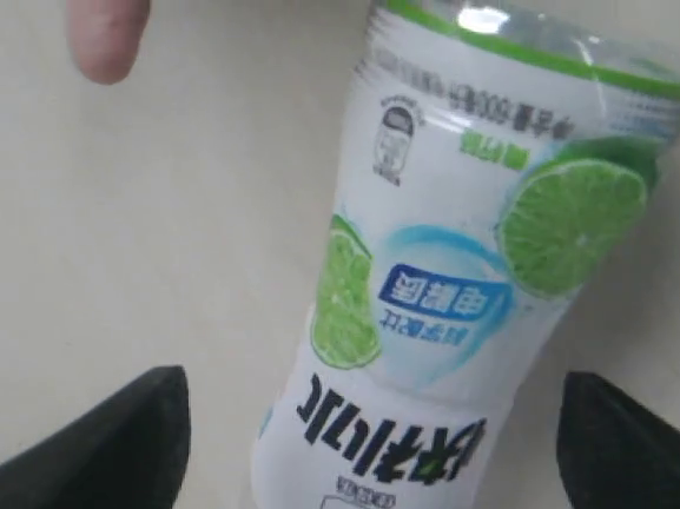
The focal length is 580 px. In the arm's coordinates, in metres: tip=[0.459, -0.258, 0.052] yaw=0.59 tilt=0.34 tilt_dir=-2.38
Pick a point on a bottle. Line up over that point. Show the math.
Bottle: pixel (448, 296)
Spot straight below the gripper: (398, 380)
Gap right in the image ≈ 0.010 m
Gap up in the image ≈ 0.022 m
Image right, in the arm's axes = (cos(yaw), sin(yaw)) = (cos(0.59), sin(0.59)) = (0.831, 0.556)
Image up, in the arm's axes = (-sin(yaw), cos(yaw)) = (-0.556, 0.831)
Move = gap right · image right + gap up · image up = 0.010 · (0.831, 0.556) + 0.022 · (-0.556, 0.831) = (-0.004, 0.024) m
New position = tip + move = (0.459, -0.258) + (-0.004, 0.024) = (0.455, -0.234) m
Length of the move = √((-0.004)² + 0.024²) = 0.024 m
Lined up to begin with (within 0.02 m)? 0.024 ≥ 0.02, so no
